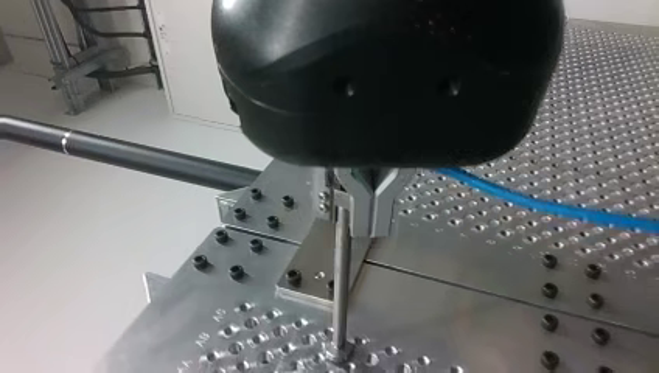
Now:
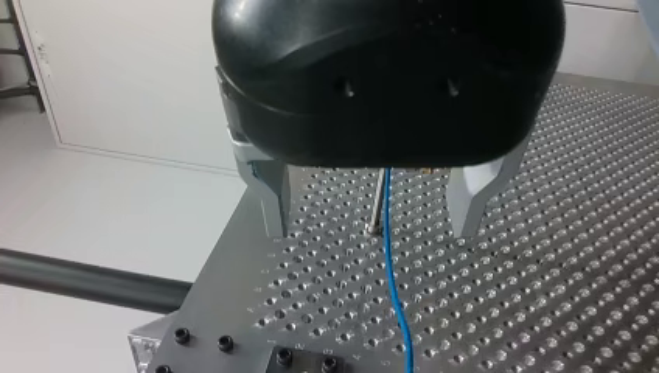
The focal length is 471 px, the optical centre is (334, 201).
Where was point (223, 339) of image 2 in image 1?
[285, 197]
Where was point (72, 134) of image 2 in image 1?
[184, 106]
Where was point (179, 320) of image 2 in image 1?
[253, 185]
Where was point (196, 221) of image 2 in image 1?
hidden
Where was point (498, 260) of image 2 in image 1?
[536, 168]
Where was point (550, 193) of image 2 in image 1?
[605, 123]
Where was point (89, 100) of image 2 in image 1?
[199, 75]
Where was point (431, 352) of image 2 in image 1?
[456, 223]
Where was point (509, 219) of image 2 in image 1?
[556, 141]
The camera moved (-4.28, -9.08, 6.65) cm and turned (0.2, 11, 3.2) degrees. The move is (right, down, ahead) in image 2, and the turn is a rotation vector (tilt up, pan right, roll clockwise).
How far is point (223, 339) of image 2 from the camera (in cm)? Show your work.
In image 1: (285, 197)
Lens distortion: small
Corrected for the turn = (285, 197) rotated by (-0.2, -11, -3.2) degrees = (190, 204)
Shift in y = 204 - 339 = -135 px
Pixels from centre = 204 - 201 = 3 px
Depth = (focal length * move down - pixels from centre * move ahead) / shift = (471 * (-9.08) - 3 * 6.65) / (-135) = (-4276.68 - 19.95) / (-135) = -4296.63 / (-135) = 31.8 cm
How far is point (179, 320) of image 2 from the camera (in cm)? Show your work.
In image 1: (253, 185)
Lens distortion: small
Corrected for the turn = (253, 185) rotated by (-0.2, -11, -3.2) degrees = (155, 193)
Shift in y = 193 - 320 = -127 px
Pixels from centre = 193 - 201 = -8 px
Depth = (focal length * move down - pixels from centre * move ahead) / shift = (471 * (-9.08) - (-8) * 6.65) / (-127) = (-4276.68 - (-53.2)) / (-127) = -4223.48 / (-127) = 33.3 cm
